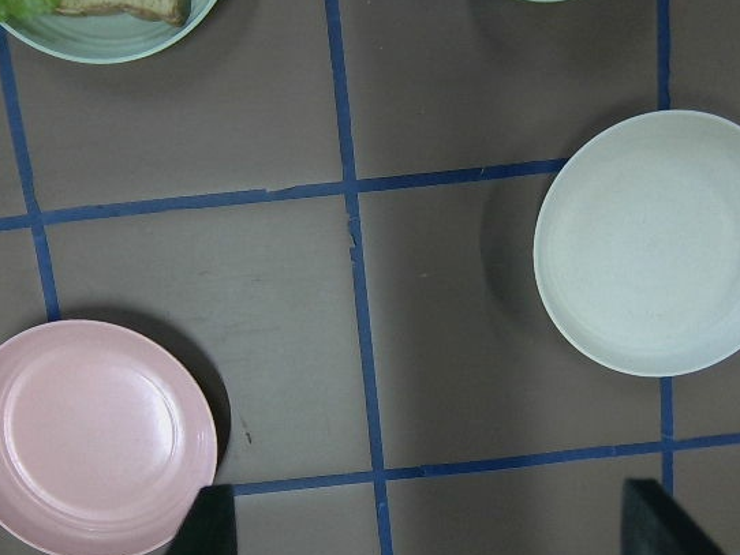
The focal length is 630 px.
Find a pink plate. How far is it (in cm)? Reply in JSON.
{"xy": [89, 438], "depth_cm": 52.2}
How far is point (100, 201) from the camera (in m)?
0.487
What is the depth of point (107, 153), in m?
0.480
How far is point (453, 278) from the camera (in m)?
0.503
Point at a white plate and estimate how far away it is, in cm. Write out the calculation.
Pixel: (665, 244)
Endpoints: (666, 111), (666, 377)
Apparent size = 377 - 111 = 266 px
Physical size: about 20.4 cm
Distance from the camera = focal length * physical size / apparent size = 630 * 20.4 / 266 = 48.3 cm
